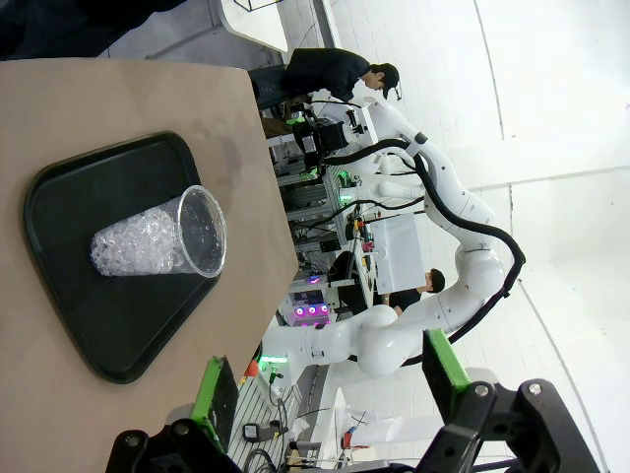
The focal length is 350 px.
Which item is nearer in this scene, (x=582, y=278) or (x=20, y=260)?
(x=20, y=260)

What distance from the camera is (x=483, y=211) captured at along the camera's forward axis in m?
0.737

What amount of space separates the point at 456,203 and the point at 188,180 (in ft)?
1.803

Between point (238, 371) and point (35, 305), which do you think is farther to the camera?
point (238, 371)

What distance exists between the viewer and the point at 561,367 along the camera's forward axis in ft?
8.008

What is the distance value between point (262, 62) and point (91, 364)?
141.55 inches

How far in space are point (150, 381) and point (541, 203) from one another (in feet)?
13.974

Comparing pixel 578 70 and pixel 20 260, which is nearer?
pixel 20 260

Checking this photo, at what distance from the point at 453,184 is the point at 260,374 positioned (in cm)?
72.2

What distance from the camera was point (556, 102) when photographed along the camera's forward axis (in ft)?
9.838

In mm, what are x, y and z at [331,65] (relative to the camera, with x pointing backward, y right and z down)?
(-2003, 52, -1183)

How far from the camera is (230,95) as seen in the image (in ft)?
2.423

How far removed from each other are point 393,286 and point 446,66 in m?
2.432

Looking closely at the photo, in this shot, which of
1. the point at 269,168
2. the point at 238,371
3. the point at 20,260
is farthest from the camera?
the point at 269,168

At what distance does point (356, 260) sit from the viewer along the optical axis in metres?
2.759

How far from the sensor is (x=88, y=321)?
33.7 centimetres

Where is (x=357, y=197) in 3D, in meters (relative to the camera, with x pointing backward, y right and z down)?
(-2.705, 0.269, -0.445)

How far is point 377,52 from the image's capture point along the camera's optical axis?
3373mm

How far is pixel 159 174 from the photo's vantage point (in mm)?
489

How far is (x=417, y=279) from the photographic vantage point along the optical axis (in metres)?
2.602

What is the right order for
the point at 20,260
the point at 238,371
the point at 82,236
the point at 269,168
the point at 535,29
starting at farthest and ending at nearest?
the point at 535,29
the point at 269,168
the point at 238,371
the point at 82,236
the point at 20,260

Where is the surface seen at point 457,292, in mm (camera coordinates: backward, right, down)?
(-816, 325, 89)

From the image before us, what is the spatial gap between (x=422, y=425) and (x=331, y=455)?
37.0 cm
